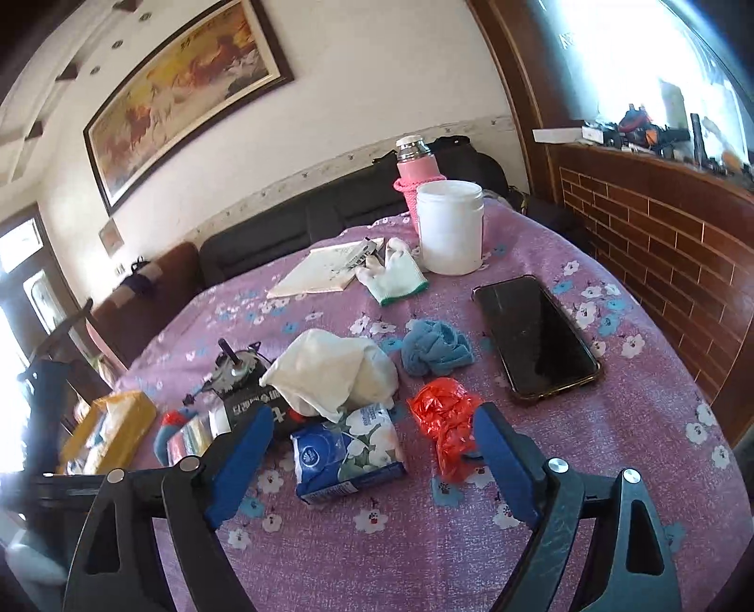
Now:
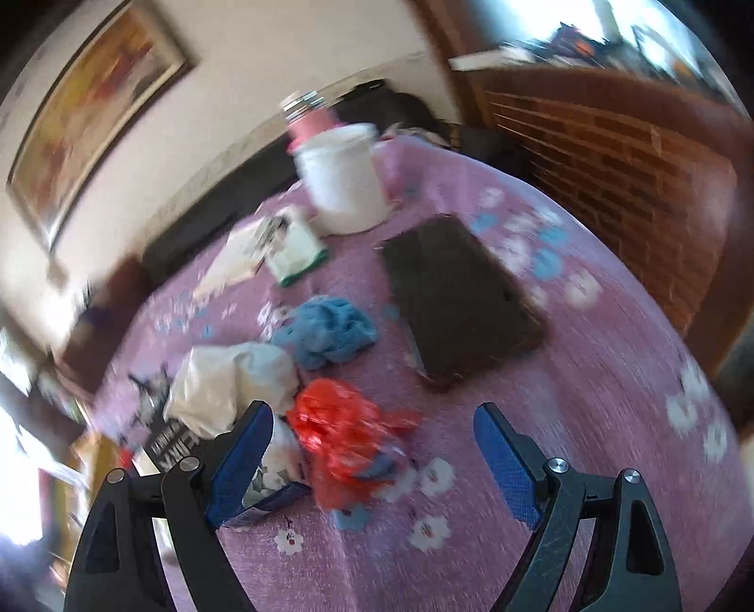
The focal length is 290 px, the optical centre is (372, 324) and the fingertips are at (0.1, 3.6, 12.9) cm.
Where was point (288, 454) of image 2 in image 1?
[398, 437]
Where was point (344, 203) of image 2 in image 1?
[449, 247]
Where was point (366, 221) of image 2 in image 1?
[463, 268]
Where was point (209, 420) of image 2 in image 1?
[316, 396]
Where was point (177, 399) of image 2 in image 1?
[284, 369]
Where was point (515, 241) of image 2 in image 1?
[587, 306]
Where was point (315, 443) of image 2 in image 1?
[436, 425]
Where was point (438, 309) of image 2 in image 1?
[526, 346]
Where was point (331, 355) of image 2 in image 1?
[438, 366]
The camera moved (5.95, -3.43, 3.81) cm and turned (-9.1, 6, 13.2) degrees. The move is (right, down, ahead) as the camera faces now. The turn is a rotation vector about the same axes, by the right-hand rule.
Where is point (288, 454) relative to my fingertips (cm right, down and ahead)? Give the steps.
In image 1: (398, 437)
Lens distortion: too large to triangulate
Estimated depth ≈ 15.2 cm
Right of the camera ≈ -4.9 cm
Down from the camera ≈ 7.6 cm
Offset = (right, down, depth) − fingertips = (-4.9, 7.6, 15.2) − (0.1, 3.6, 12.9) = (-5.0, 4.0, 2.3) cm
Would the fingertips close on that exact spot? no
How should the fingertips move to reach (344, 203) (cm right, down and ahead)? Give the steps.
In image 1: (449, 247)
Lens distortion: too large to triangulate
Estimated depth ≈ 28.5 cm
Right of the camera ≈ -3.0 cm
Down from the camera ≈ -12.8 cm
Offset = (right, down, depth) − fingertips = (-3.0, -12.8, 28.5) − (0.1, 3.6, 12.9) = (-3.1, -16.4, 15.6) cm
Would the fingertips close on that exact spot? no
